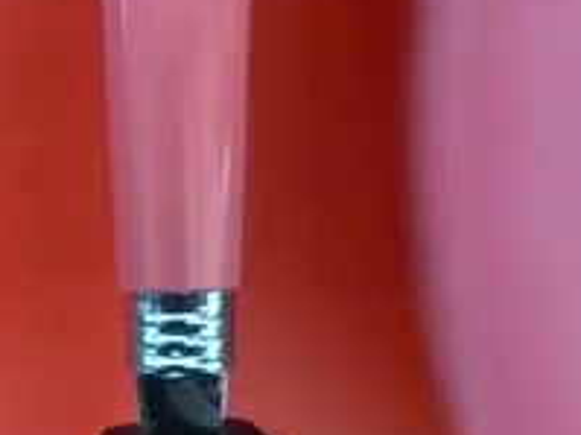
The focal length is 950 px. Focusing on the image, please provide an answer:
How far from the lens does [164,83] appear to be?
9.6cm

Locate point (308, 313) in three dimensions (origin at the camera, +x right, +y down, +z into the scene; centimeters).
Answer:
(0.2, 1.6, 15.8)

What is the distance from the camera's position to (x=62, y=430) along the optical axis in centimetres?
14.7

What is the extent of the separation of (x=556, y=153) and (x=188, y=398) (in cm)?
8.6

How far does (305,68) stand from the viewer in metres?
0.150

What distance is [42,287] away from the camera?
0.142 metres

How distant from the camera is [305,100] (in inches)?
5.93

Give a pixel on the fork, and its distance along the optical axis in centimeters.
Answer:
(179,68), 9.6 centimeters

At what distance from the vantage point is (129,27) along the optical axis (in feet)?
0.312

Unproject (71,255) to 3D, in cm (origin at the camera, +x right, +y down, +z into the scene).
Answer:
(-3.4, 0.6, 14.3)

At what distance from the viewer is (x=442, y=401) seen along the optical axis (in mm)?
170

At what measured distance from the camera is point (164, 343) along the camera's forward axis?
10.1 centimetres
